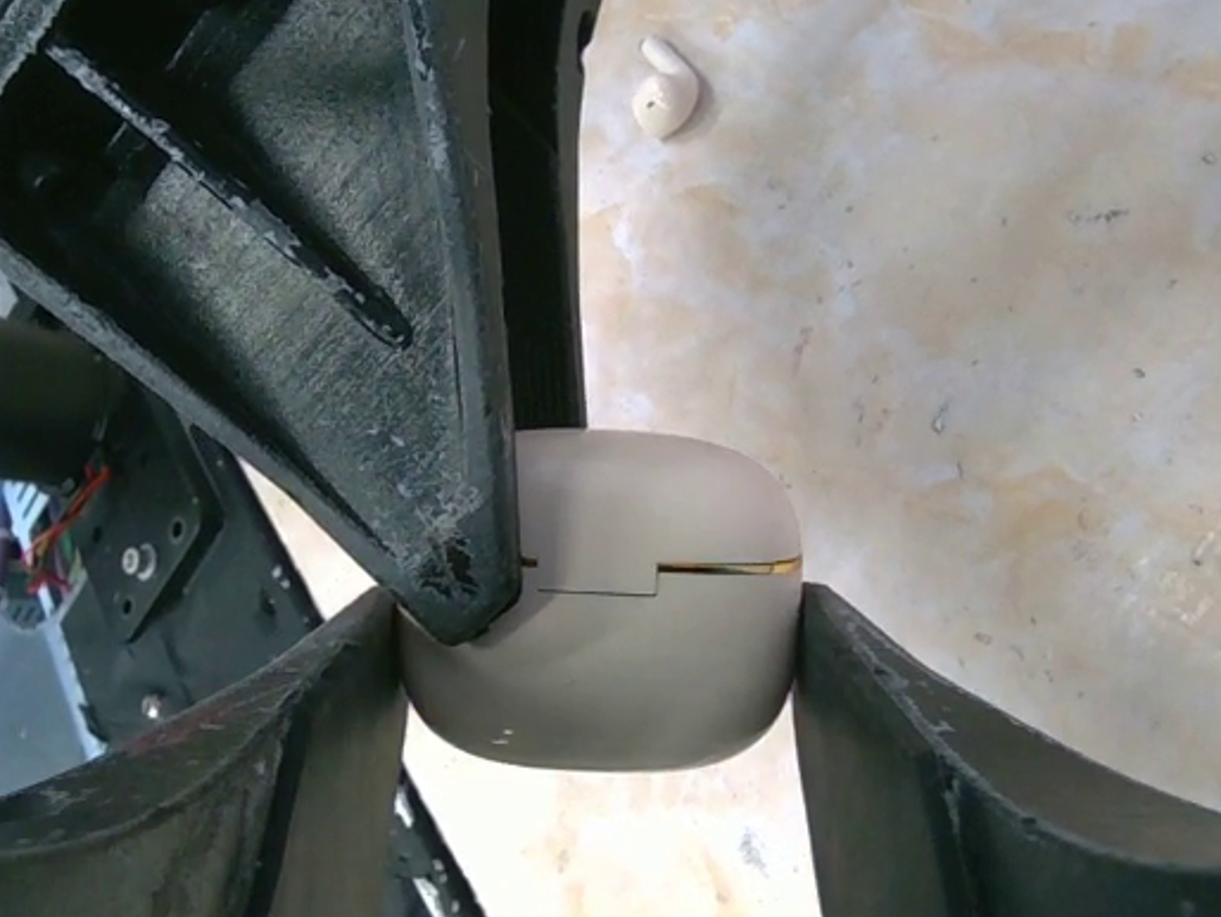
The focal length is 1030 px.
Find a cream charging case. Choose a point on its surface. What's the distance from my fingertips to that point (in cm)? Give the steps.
Where the fingertips would meet: at (605, 610), depth ≈ 14.9 cm
Cream charging case: at (628, 675), depth ≈ 12.7 cm
Ahead = object depth − fingertip depth = 12.7 − 14.9 = -2.2 cm
Right of the fingertips ≈ 0.3 cm
Down from the fingertips ≈ 0.5 cm
Total distance = √(ahead² + right² + down²) = √((-2.2)² + 0.3² + 0.5²) = 2.3 cm
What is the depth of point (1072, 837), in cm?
6.5
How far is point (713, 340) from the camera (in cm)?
26.0
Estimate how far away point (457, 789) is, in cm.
29.0
